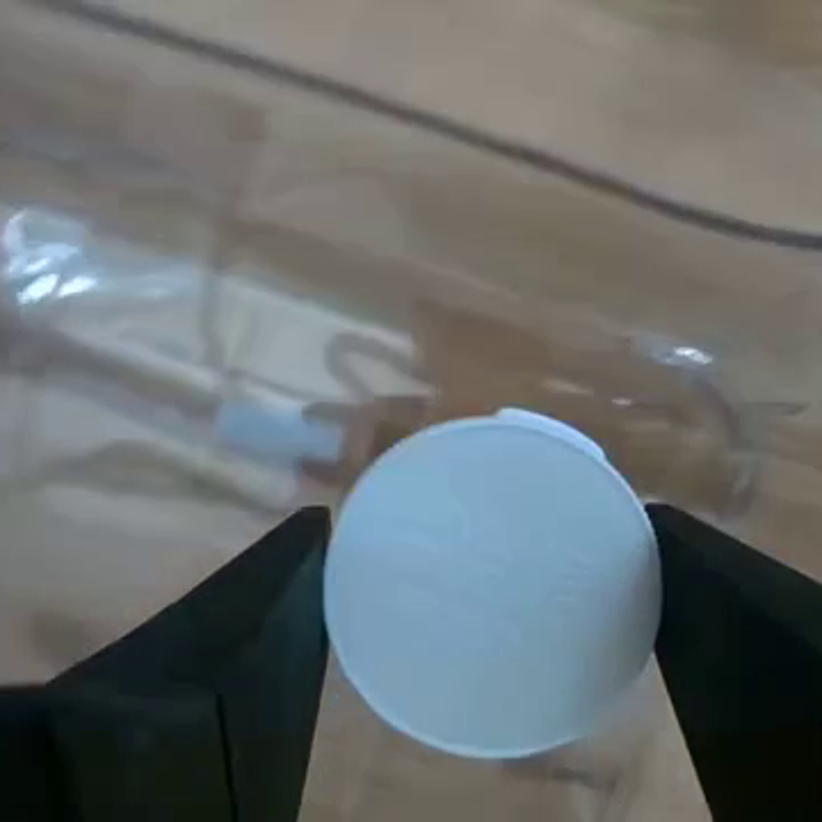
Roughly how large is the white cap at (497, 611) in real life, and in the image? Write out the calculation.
Real size: about 4.3 cm
Endpoints: (456, 420), (528, 755)
Size in pixels = sqrt((528 - 456)^2 + (755 - 420)^2) = 343 px
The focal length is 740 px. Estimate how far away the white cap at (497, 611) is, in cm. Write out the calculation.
Distance from the camera = focal length * real size / size in pixels = 740 * 4.3 / 343 = 9.3 cm
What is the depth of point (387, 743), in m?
0.189
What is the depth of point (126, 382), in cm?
18.5
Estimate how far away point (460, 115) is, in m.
0.173
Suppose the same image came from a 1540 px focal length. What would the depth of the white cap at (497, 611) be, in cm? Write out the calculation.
Distance from the camera = focal length * real size / size in pixels = 1540 * 4.3 / 343 = 19.3 cm
